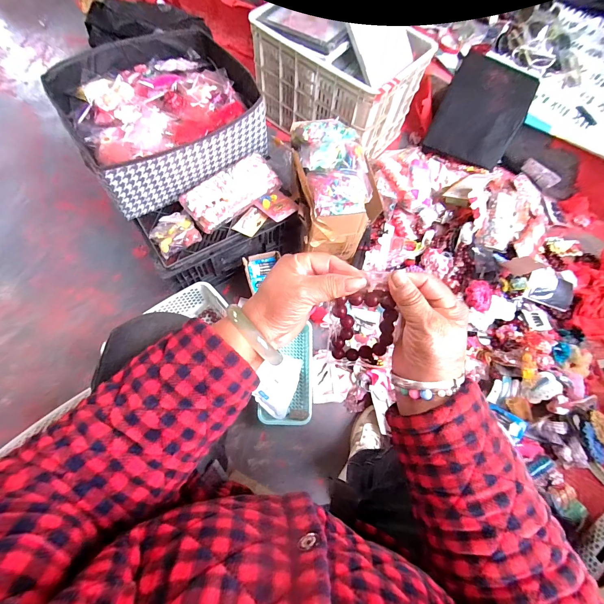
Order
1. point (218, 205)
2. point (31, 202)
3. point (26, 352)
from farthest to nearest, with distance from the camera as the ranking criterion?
point (31, 202) → point (26, 352) → point (218, 205)

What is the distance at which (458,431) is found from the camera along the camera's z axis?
0.244 m

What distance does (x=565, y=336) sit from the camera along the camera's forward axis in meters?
0.908

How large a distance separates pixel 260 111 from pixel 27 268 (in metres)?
0.812

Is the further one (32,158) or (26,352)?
(32,158)

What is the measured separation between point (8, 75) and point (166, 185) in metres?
1.115

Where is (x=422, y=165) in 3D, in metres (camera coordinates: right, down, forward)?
(0.405, -0.458, 1.019)

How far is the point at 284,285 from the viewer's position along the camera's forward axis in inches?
10.48

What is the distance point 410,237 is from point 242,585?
0.995 metres

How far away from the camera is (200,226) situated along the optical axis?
735mm

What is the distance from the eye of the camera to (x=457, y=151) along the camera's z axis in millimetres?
1165

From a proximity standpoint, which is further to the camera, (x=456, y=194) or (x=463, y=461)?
(x=456, y=194)

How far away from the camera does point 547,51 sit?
1.167 meters

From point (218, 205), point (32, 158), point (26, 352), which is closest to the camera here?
point (218, 205)

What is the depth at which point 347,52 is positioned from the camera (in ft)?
3.020

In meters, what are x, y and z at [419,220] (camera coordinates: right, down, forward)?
(0.396, -0.274, 1.029)

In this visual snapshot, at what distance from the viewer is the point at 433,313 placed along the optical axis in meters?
0.261

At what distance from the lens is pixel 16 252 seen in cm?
91.4

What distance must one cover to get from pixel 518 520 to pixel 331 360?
1.871 feet

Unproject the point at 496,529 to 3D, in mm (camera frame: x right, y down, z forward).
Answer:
(149, 174, 234)

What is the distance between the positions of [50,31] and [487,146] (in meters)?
1.866

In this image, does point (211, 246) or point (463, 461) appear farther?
point (211, 246)

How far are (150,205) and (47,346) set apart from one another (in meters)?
0.491
